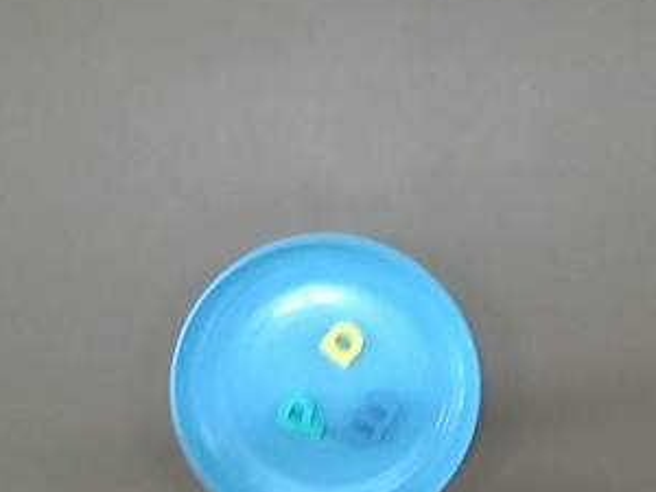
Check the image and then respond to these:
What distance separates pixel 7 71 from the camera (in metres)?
0.573

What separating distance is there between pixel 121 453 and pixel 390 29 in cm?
33.1

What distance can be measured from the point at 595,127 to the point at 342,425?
0.256 m

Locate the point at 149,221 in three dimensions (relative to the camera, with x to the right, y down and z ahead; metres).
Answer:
(-0.116, -0.015, 0.568)

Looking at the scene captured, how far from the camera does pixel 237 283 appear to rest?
54.7 cm

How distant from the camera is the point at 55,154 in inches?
22.49

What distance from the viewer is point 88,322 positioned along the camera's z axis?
0.569 m

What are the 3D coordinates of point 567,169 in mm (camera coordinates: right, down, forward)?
(157, -50, 554)

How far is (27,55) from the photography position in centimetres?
57.3

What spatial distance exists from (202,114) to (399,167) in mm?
132

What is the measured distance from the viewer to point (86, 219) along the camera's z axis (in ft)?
1.870

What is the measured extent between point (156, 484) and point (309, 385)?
12.4 centimetres

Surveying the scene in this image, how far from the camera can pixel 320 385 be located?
554 millimetres

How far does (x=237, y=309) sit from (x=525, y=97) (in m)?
0.233

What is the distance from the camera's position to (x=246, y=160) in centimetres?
56.5

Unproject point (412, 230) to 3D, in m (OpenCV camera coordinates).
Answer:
(0.056, -0.009, 0.559)

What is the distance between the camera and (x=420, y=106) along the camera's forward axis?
559mm

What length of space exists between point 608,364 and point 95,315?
34.3cm
